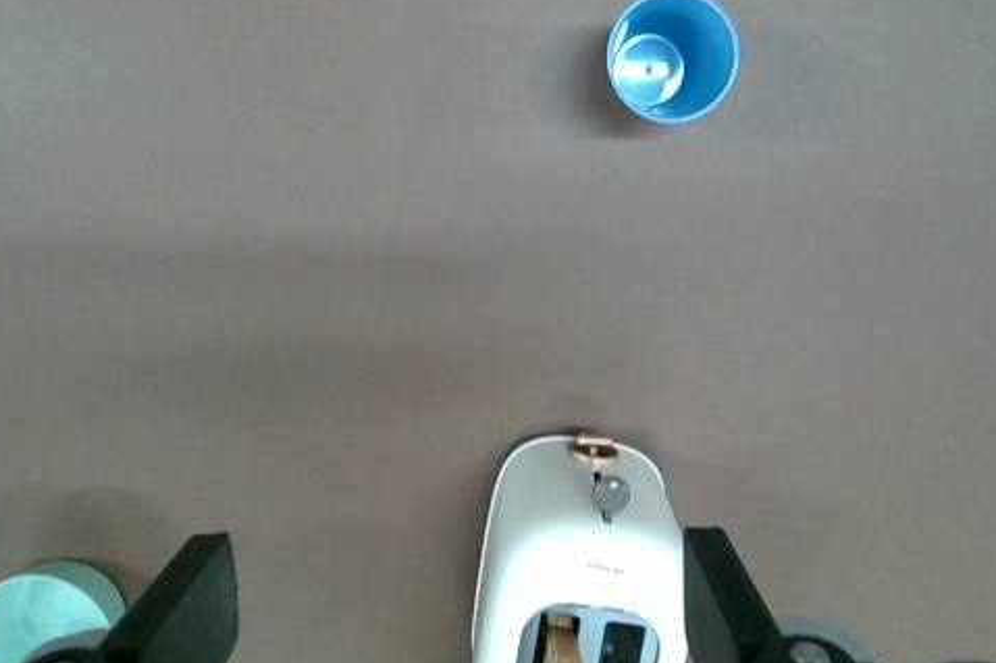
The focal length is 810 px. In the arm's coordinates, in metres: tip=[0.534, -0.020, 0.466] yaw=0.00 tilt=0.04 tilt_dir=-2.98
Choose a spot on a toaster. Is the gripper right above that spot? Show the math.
Toaster: at (581, 587)
Spot straight below the gripper: (518, 257)
Error right in the image ≈ 0.040 m
Error up in the image ≈ -0.186 m
Image right, in the arm's axes = (cos(yaw), sin(yaw)) = (cos(0.00), sin(0.00)) = (1.000, 0.000)
Image up, in the arm's axes = (-sin(yaw), cos(yaw)) = (0.000, 1.000)
Move = error right · image right + error up · image up = 0.040 · (1.000, 0.000) + (-0.186) · (0.000, 1.000) = (0.040, -0.186) m
Target = tip + move = (0.534, -0.020) + (0.040, -0.186) = (0.574, -0.206) m
Distance to move = √(0.040² + (-0.186)²) = 0.190 m
Lined up (within 0.02 m)? 0.190 ≥ 0.02, so no
